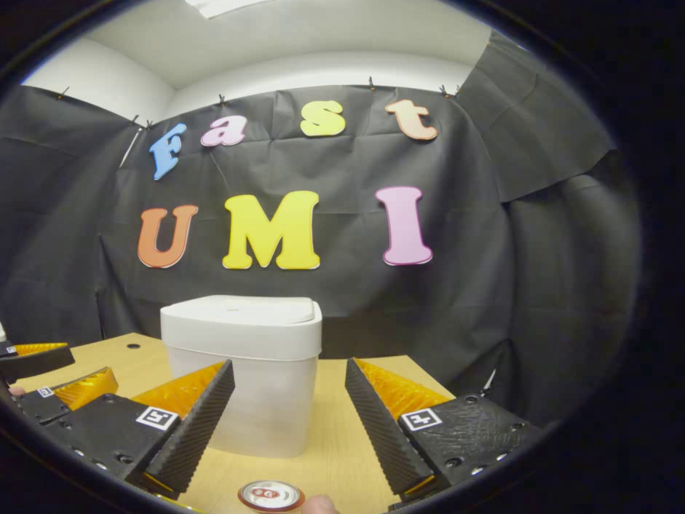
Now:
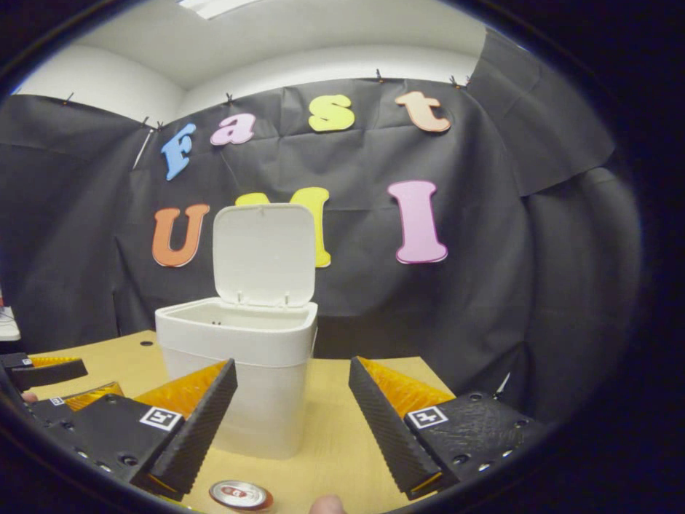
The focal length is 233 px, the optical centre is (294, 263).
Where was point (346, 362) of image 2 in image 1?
[342, 363]
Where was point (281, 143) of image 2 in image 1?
[272, 146]
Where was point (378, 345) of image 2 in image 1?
[367, 344]
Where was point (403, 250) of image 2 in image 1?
[390, 252]
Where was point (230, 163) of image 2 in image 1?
[220, 164]
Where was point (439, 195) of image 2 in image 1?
[424, 200]
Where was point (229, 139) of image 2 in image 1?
[220, 140]
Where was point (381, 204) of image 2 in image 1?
[369, 208]
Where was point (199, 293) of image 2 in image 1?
[185, 295]
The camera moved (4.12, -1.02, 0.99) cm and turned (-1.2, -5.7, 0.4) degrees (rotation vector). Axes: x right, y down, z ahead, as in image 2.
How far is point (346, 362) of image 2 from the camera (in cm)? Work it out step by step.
In image 1: (342, 363)
Lens distortion: too large to triangulate
Depth ≈ 67.7 cm
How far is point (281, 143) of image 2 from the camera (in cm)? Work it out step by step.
In image 1: (272, 146)
Lens distortion: too large to triangulate
Depth ≈ 80.8 cm
